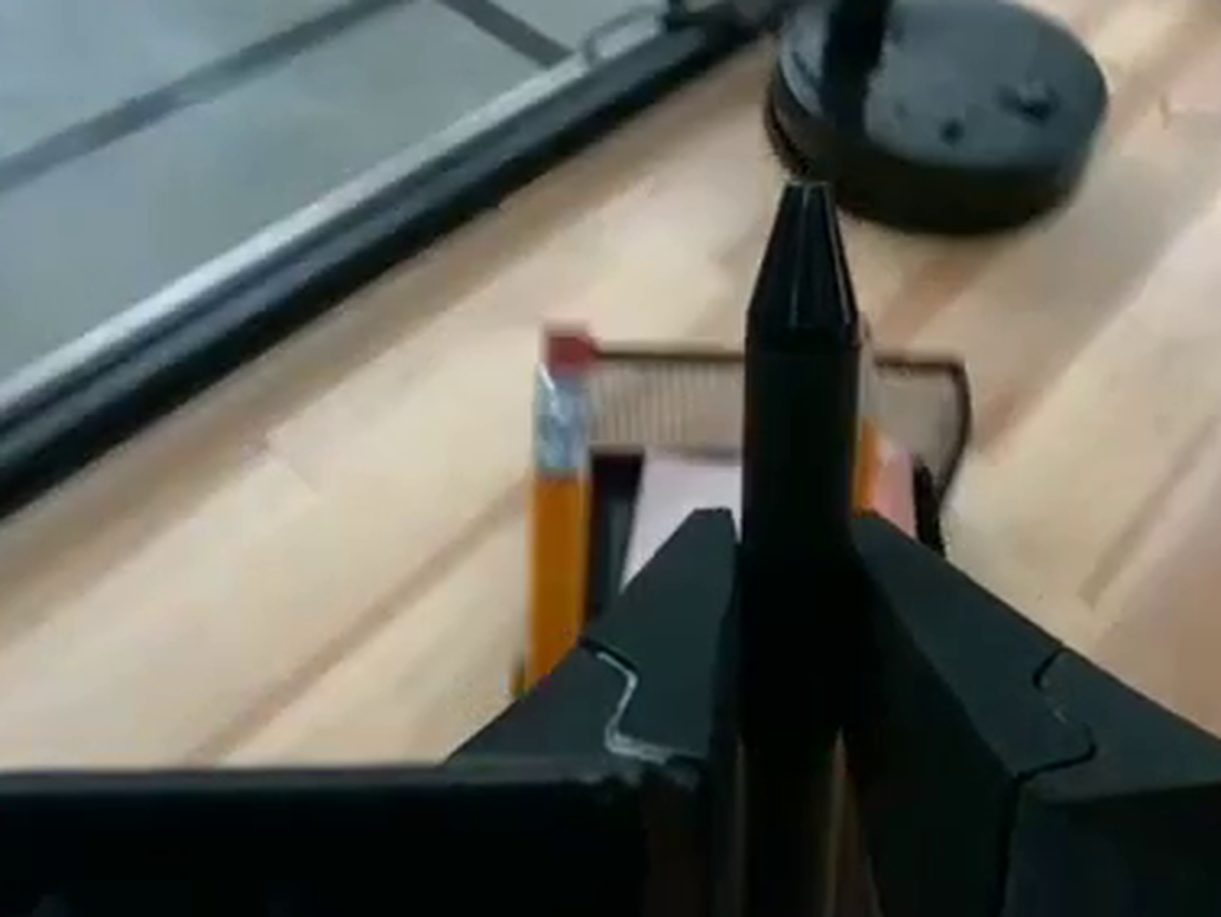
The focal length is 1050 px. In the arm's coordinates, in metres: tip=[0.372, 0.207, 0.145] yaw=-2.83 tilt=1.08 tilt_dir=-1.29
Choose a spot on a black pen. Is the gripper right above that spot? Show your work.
Black pen: pixel (798, 426)
Where the gripper would land: (809, 568)
Gap right in the picture ≈ -0.004 m
Gap up in the picture ≈ -0.001 m
Picture right, in the arm's axes = (cos(yaw), sin(yaw)) = (cos(-2.83), sin(-2.83)) = (-0.952, -0.307)
Picture up, in the arm's axes = (-sin(yaw), cos(yaw)) = (0.307, -0.952)
Move = gap right · picture right + gap up · picture up = -0.004 · (-0.952, -0.307) + (-0.001) · (0.307, -0.952) = (0.004, 0.002) m
New position = tip + move = (0.372, 0.207) + (0.004, 0.002) = (0.376, 0.209) m
Length of the move = √(0.004² + 0.002²) = 0.004 m
Lined up (within 0.02 m)? 0.004 < 0.02, so yes
